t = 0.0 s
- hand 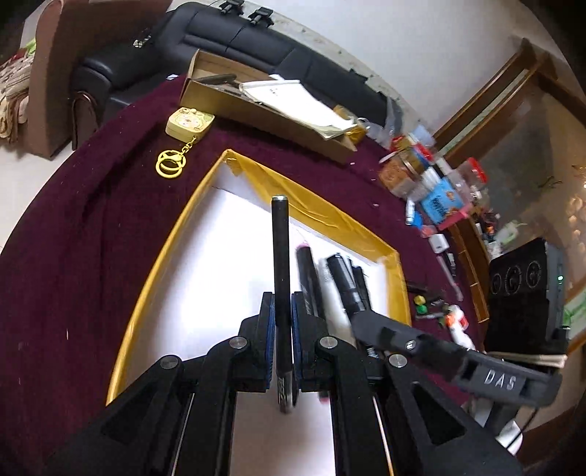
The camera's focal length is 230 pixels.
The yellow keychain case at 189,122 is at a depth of 21.0 cm.
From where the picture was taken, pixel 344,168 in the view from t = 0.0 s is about 39.5 cm away.
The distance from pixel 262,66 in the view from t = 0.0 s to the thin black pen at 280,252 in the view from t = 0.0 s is 136.5 cm.
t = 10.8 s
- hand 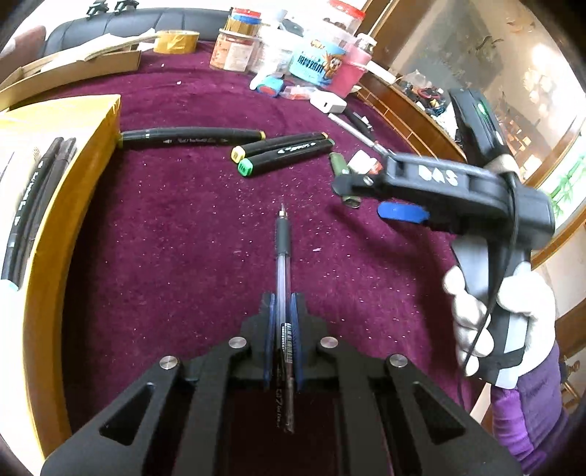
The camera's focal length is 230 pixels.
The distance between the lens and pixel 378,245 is 20.6 cm.
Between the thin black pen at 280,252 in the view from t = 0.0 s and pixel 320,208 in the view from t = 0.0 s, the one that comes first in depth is the thin black pen at 280,252 in the view from t = 0.0 s.
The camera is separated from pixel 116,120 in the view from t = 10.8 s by 12.6 cm.
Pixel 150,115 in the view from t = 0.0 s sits 19.2 cm from the camera.
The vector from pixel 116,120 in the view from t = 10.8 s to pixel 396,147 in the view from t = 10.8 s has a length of 44.9 cm.
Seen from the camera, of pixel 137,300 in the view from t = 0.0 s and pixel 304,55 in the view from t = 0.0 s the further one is pixel 304,55 in the view from t = 0.0 s.
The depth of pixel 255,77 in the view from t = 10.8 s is 30.7 cm.
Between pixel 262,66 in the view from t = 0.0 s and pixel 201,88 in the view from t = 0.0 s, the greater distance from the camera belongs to pixel 262,66 in the view from t = 0.0 s.
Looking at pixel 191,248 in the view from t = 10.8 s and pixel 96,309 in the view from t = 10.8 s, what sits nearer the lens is pixel 96,309 in the view from t = 10.8 s.
